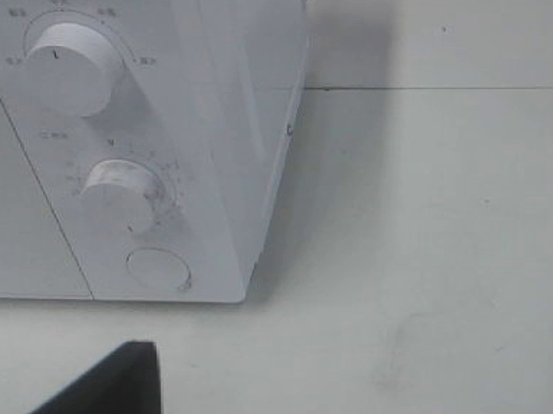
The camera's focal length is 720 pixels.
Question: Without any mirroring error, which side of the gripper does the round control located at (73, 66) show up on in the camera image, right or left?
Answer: left

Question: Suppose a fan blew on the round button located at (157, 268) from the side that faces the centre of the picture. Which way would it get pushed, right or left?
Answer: left

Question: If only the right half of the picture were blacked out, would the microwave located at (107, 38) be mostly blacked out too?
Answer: no

